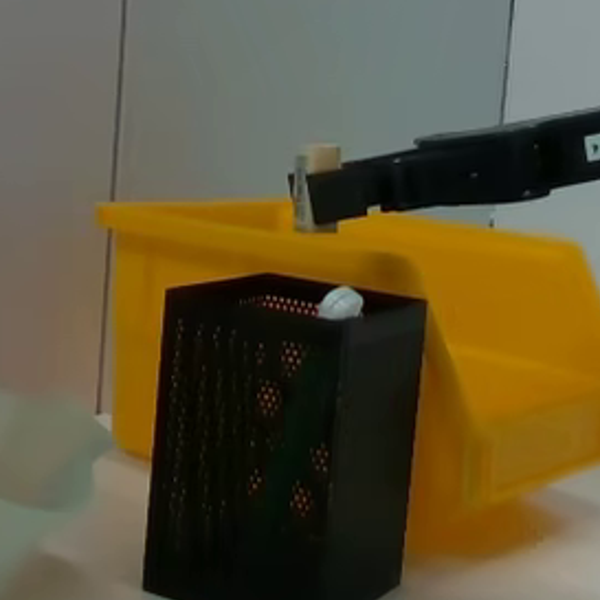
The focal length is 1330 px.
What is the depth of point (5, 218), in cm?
65.1
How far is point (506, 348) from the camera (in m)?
0.647
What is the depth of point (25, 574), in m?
0.494
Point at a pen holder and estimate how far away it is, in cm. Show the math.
Position in the image: (286, 405)
Endpoints: (154, 445), (410, 469)
Size in pixels = sqrt((410 - 154)^2 + (469 - 445)^2) = 257 px
True size ≈ 9.6 cm
Depth = focal length * true size / size in pixels = 1330 * 9.6 / 257 = 49.7 cm
